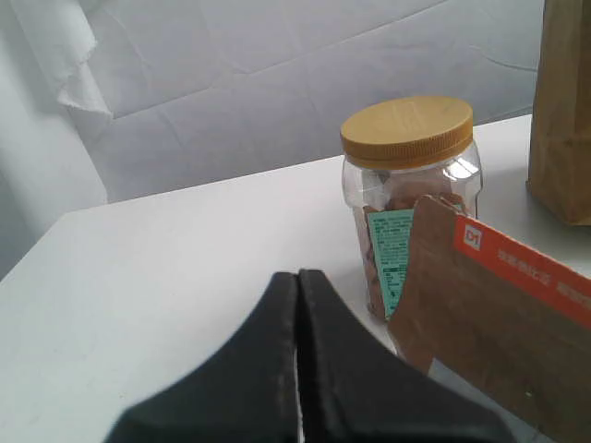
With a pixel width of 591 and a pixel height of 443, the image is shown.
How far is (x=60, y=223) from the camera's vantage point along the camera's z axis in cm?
69.4

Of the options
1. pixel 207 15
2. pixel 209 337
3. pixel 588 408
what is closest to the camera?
pixel 588 408

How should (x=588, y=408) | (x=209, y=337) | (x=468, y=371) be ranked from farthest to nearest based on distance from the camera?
(x=209, y=337) → (x=468, y=371) → (x=588, y=408)

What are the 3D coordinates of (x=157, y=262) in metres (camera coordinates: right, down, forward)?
(-0.159, 0.072, 0.531)

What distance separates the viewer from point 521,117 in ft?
2.006

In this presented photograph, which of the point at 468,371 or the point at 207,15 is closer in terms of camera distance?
the point at 468,371

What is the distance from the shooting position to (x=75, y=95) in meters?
0.752

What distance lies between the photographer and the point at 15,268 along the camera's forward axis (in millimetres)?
606

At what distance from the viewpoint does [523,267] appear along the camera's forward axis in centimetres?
19.9

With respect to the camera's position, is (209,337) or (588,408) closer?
(588,408)

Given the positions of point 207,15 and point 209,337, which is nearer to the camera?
point 209,337

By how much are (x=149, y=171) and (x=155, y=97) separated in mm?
149

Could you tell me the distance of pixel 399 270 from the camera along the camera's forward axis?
0.315 meters

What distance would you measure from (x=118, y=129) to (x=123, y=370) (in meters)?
0.537

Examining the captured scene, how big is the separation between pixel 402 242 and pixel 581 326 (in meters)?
0.125

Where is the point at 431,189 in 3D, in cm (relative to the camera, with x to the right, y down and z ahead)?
(8.6, -0.7, 28.3)

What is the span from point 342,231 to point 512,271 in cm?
29.5

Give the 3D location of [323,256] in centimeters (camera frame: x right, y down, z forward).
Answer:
(3.1, 5.6, 46.4)

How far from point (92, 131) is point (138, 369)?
554 millimetres

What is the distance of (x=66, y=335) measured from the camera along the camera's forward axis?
45.6 centimetres

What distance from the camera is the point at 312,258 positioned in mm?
464

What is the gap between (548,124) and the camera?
15.42 inches

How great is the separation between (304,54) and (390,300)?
0.537 m
